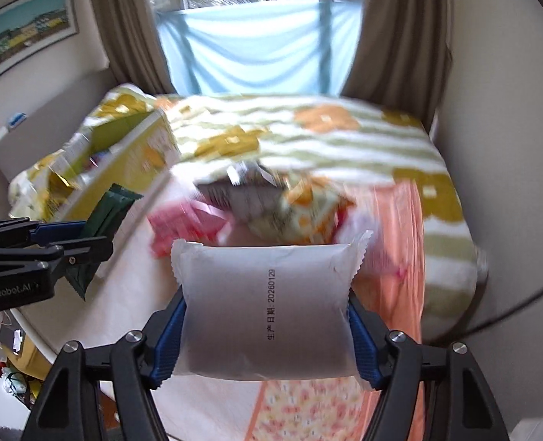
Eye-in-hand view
distance between the striped flower blanket at 340,135 and the white snack packet at 267,311 ... 86cm
distance between the orange sheet at 393,242 and point 157,50 ... 168cm
distance from camera to point 156,74 ... 126cm
estimated depth of the orange sheet at 393,242 ... 28cm
far object point 286,112 vs the striped flower blanket at 340,135 ... Point 286,112
direct distance point 361,67–point 156,74 ... 130cm
point 361,67 depth (from camera) ... 97cm
the white snack packet at 267,311 depth from viewpoint ... 9cm
